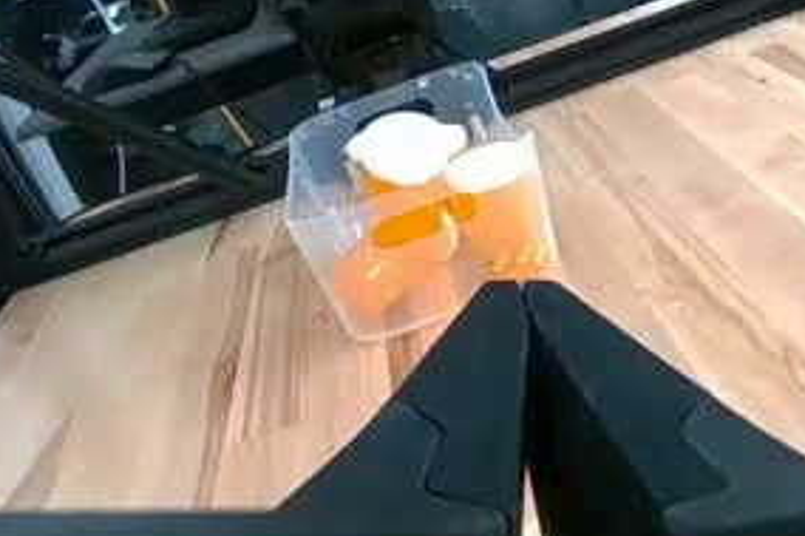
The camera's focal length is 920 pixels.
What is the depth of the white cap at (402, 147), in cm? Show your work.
True size ≈ 4.7 cm
Opposite edges: (361, 132), (446, 163)
Apparent size = √((446 - 361)² + (163 - 132)²) = 90 px
Depth = focal length · true size / apparent size = 920 · 4.7 / 90 = 48.0 cm
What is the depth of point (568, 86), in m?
0.77
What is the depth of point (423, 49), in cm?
75.1
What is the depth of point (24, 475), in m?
0.49
